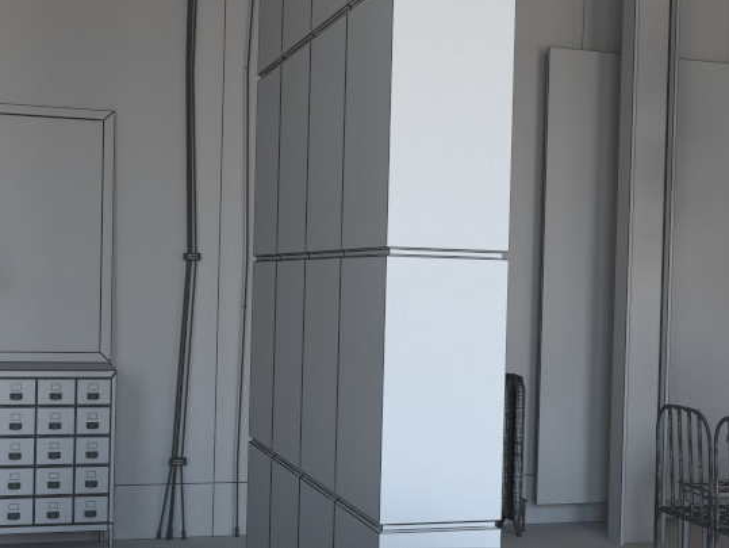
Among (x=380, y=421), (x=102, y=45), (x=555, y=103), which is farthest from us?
(x=555, y=103)

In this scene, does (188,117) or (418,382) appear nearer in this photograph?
(418,382)

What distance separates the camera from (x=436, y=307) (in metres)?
3.58

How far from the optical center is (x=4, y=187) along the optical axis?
6.64 metres

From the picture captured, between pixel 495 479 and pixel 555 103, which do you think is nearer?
pixel 495 479

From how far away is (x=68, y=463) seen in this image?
6.14m

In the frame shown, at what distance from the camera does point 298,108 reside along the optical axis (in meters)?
4.68

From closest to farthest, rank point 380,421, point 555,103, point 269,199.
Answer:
point 380,421 < point 269,199 < point 555,103

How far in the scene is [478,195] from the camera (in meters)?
3.61

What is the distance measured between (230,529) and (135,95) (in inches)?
102

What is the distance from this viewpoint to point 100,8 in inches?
270

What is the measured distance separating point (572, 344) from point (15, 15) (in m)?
3.82

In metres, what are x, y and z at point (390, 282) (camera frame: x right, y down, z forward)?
(0.08, 0.02, 3.54)

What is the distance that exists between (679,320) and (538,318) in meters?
0.93

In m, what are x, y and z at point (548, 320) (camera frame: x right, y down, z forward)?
(1.15, 0.29, 7.45)

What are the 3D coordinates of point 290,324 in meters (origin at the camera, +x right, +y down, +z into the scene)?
(-0.29, 0.20, 4.72)

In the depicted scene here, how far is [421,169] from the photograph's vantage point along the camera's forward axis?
356 centimetres

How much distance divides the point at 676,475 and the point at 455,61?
4870 mm

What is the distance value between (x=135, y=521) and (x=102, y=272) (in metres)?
1.45

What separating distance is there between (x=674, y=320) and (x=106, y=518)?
12.4 ft

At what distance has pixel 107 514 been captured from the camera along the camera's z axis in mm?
6200

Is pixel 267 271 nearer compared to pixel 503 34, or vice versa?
pixel 503 34

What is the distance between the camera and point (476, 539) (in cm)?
362
